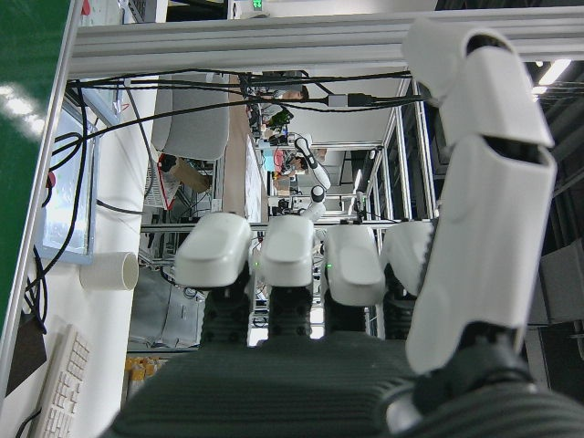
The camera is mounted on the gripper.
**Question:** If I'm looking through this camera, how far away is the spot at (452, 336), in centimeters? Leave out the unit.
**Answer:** 9.5

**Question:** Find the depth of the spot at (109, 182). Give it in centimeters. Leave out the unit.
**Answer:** 101.9

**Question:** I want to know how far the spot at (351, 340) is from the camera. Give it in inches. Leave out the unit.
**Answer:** 5.0

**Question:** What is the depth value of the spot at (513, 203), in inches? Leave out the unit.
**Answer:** 3.6

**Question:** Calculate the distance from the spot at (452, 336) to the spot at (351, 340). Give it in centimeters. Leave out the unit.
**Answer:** 3.8

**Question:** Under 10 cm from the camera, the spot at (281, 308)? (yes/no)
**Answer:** No.

